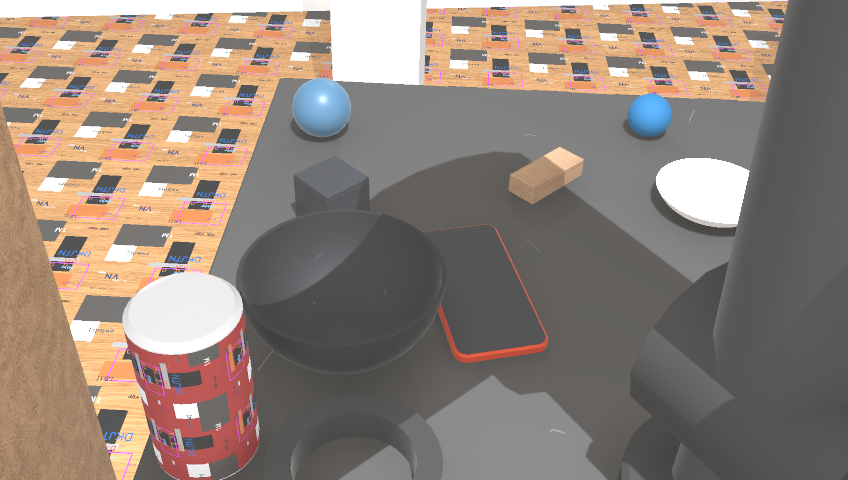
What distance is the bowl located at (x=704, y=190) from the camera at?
80.2 cm.
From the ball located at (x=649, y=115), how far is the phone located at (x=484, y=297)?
29.9 cm.
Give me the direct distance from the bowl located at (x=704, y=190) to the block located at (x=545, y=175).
14.9 cm.
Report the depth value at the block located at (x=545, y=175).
78.6 cm.
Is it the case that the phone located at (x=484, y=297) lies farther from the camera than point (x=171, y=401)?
Yes.
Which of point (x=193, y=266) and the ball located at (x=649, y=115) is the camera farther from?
Point (x=193, y=266).
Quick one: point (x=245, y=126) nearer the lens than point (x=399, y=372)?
No.
